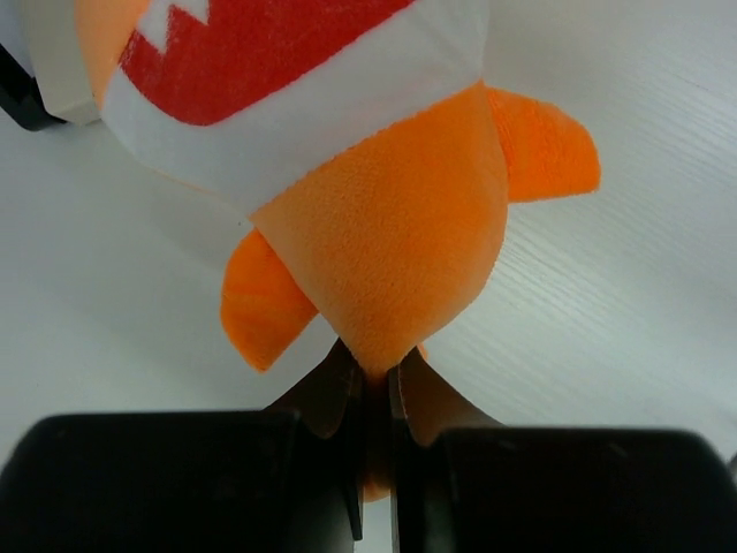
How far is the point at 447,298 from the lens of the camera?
0.111 m

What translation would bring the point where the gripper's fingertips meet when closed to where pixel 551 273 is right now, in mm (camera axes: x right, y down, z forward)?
(94, -21, 92)

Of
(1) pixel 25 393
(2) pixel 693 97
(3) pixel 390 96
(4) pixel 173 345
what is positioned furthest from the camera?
(1) pixel 25 393

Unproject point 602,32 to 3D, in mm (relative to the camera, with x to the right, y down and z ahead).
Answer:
(115, -123, 223)

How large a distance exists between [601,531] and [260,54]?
4.21 inches

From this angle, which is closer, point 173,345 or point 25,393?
point 173,345

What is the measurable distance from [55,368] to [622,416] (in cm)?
34.9

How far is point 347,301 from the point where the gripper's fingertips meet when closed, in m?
0.042

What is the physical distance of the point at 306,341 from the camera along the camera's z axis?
265mm

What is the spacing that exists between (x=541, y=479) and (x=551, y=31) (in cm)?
25.2

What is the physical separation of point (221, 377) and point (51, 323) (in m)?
0.120

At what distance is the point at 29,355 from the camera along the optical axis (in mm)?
293

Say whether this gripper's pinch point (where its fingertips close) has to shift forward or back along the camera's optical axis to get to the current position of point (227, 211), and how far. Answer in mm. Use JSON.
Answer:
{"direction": "forward", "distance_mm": 114}

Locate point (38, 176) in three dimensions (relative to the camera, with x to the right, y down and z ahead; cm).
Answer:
(-20.9, -6.2, 27.6)

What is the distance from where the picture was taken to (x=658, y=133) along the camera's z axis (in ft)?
0.739

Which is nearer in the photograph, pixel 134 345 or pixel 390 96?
pixel 390 96

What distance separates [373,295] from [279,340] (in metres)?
0.046

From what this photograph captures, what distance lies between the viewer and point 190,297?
0.272 metres

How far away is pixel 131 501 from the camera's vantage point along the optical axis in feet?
0.101

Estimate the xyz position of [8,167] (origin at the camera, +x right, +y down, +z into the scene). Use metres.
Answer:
(-0.229, -0.068, 0.278)

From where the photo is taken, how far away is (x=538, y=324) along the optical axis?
24.5cm

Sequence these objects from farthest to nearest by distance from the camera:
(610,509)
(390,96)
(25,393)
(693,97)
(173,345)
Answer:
(25,393) → (173,345) → (693,97) → (390,96) → (610,509)

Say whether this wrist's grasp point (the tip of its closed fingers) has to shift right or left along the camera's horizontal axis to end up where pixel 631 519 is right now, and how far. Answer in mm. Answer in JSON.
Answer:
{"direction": "right", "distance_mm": 16}

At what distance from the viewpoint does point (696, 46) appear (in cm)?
21.8

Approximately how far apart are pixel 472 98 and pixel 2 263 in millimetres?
319

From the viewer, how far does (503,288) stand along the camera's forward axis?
24.5 centimetres
